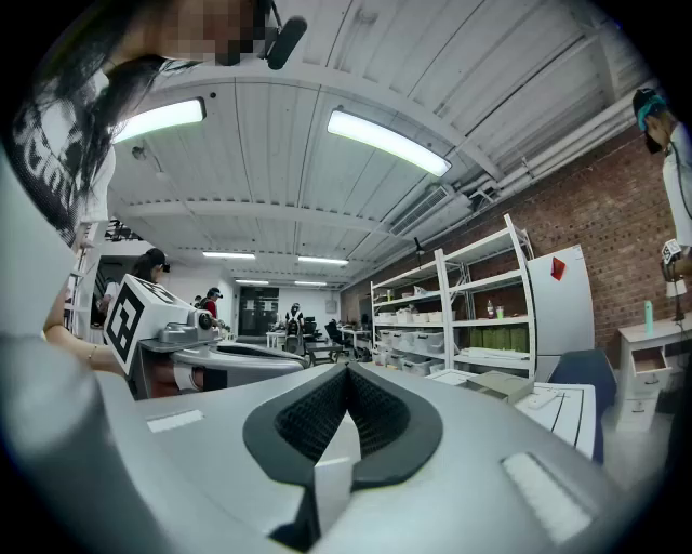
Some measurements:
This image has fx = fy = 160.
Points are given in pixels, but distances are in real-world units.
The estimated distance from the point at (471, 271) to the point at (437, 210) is 1.04m.
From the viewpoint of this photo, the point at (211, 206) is 1.95m away.
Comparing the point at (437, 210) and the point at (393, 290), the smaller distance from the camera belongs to the point at (437, 210).
